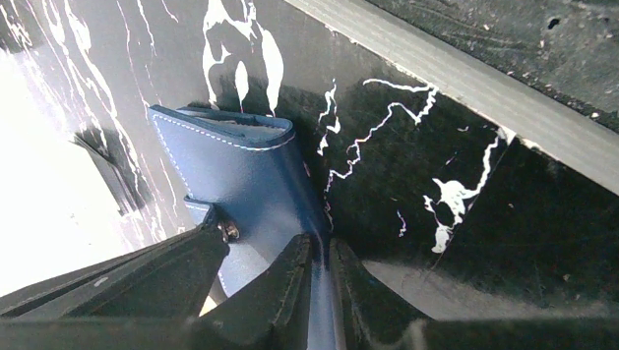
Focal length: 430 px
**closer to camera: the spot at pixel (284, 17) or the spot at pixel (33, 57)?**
the spot at pixel (284, 17)

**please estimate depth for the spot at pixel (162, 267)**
0.149 m

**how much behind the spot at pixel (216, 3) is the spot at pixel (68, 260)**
0.698 m

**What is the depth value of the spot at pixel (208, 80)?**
0.158 m

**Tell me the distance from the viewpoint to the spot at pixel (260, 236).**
0.160 m

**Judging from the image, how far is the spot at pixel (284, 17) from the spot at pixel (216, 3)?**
0.031 m

